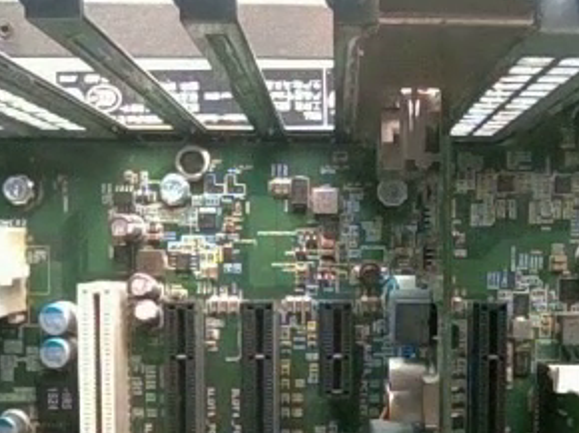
| dist the spot at (84, 358) to the motherboard at (290, 258) | 6 centimeters |
| the spot at (336, 282) camera depth | 21 centimeters |
| the motherboard at (290, 258) z distance from camera | 21 centimeters |
